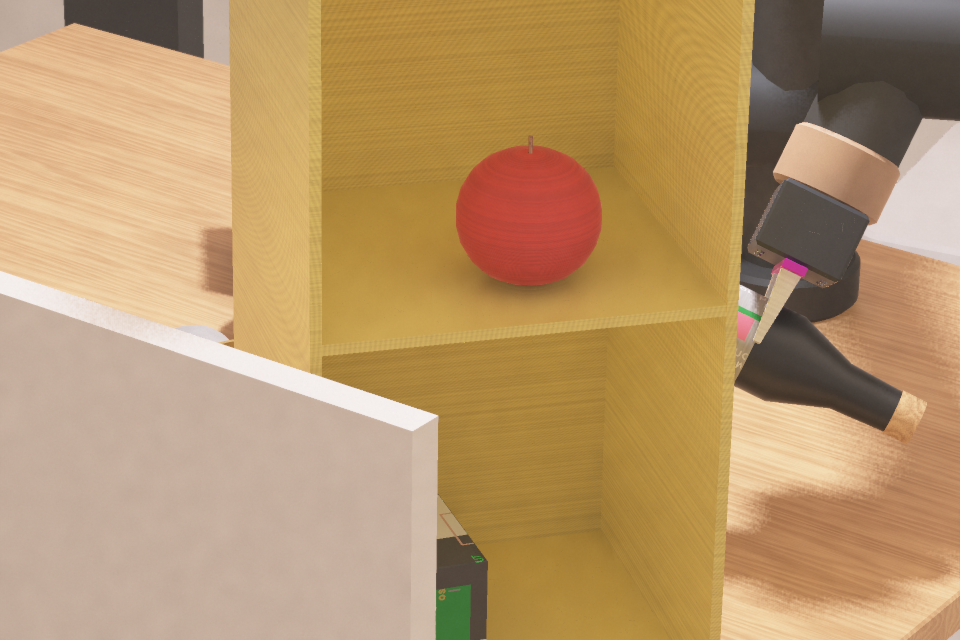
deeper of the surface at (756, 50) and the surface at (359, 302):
surface at (756, 50)
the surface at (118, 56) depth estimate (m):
3.0
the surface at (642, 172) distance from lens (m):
2.0
